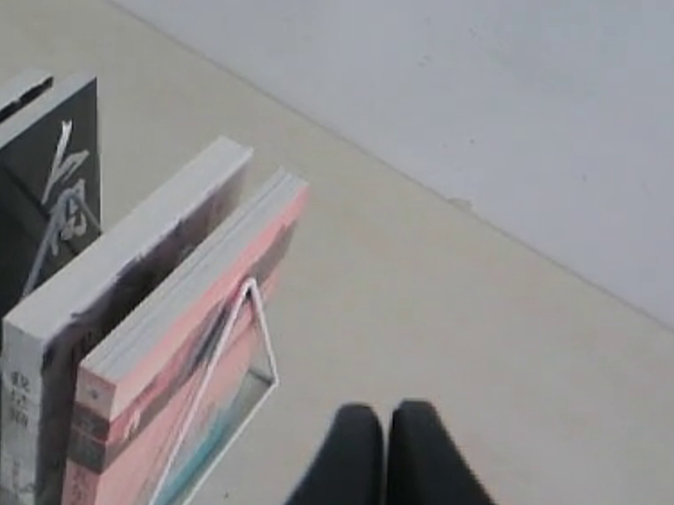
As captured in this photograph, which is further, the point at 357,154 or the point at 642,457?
the point at 357,154

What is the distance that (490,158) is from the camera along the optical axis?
29.06 inches

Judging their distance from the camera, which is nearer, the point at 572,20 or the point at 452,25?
the point at 572,20

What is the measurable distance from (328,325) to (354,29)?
26.1 centimetres

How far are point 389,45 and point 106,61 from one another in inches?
10.72

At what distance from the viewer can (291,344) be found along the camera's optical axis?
0.632 meters

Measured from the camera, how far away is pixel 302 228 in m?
0.724

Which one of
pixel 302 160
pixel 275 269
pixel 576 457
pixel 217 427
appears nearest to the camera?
pixel 275 269

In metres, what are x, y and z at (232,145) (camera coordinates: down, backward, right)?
(-0.052, -0.431, -0.051)

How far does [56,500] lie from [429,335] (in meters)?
0.317

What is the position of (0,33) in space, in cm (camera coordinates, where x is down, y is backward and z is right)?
(-19.9, -82.5, -30.3)

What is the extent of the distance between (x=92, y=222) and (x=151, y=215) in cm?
15.8

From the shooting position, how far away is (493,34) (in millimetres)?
673

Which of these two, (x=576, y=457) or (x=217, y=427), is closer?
(x=217, y=427)

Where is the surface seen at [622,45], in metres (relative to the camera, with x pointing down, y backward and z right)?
(-0.148, -0.620, 0.205)

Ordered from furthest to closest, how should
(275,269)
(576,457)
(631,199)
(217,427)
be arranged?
1. (631,199)
2. (576,457)
3. (217,427)
4. (275,269)

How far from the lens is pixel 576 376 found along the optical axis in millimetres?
668

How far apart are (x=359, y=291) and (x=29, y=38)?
39.9cm

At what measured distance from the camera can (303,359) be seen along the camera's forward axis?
625mm

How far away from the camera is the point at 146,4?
34.43 inches

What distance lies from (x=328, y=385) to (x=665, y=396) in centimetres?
26.7

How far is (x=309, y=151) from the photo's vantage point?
800 mm

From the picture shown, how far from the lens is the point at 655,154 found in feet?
2.132
